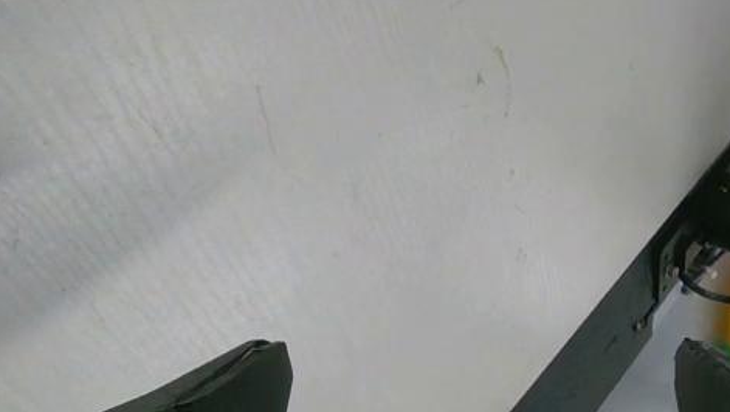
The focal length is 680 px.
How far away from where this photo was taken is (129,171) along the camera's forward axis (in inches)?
7.97

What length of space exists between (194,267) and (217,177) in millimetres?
30

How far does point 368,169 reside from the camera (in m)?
0.26

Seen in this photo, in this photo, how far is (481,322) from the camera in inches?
14.20

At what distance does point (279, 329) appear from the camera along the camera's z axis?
25.9 centimetres

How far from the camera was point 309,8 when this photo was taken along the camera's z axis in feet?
0.73

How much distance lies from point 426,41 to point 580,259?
0.713 feet

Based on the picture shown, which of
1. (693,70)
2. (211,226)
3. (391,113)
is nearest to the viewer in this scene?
(211,226)

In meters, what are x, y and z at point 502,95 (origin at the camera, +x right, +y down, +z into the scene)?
(0.063, -0.050, 0.307)

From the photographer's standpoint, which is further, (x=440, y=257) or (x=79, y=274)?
(x=440, y=257)

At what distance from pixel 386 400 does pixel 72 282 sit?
6.62 inches

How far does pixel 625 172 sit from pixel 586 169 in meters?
0.06

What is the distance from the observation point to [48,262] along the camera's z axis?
0.642 ft

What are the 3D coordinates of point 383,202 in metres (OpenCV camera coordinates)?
(0.008, -0.001, 0.277)

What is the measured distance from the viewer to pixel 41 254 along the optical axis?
0.635ft

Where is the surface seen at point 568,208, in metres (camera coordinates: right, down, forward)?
(0.120, 0.001, 0.385)

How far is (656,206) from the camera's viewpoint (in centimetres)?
48.5

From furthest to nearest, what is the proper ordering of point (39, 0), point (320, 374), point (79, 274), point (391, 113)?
point (320, 374), point (391, 113), point (79, 274), point (39, 0)

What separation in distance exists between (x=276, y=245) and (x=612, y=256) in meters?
0.30

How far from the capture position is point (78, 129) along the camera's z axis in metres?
0.19

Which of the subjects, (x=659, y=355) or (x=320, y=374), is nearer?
(x=320, y=374)

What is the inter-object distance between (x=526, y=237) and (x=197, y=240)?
0.653 feet

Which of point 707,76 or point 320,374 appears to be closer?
point 320,374
